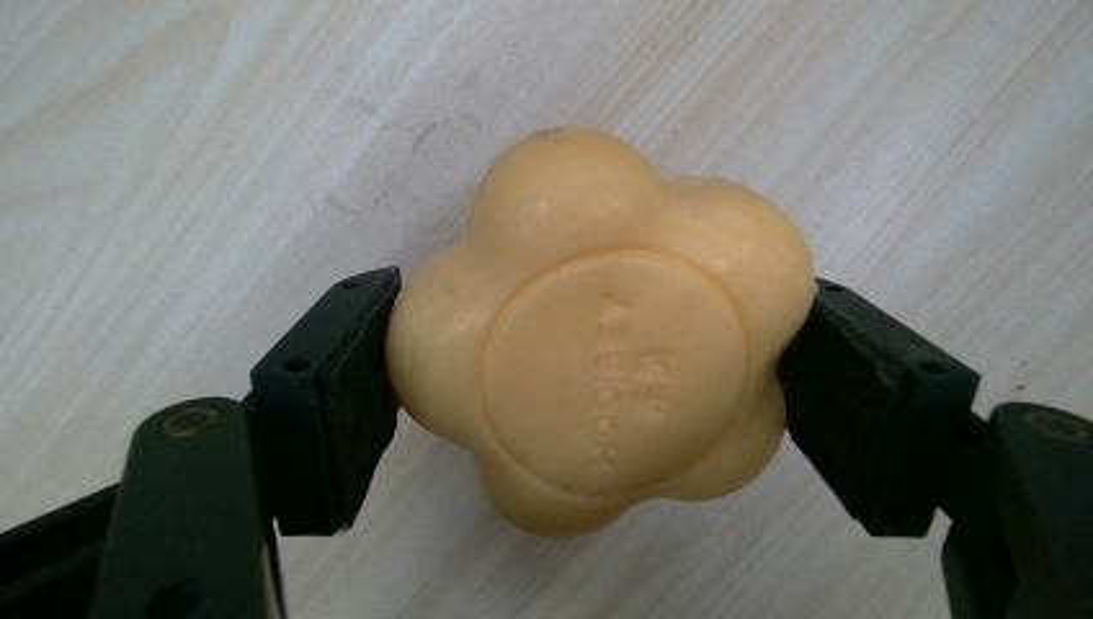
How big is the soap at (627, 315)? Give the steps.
Physical size ≈ 5.9 cm
Opposite edges: (494, 502), (724, 181)
Size in pixels = √((724 - 494)² + (502 - 181)²) = 395 px
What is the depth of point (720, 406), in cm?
8.0
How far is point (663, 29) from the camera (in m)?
0.137
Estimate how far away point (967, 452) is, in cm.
7.0
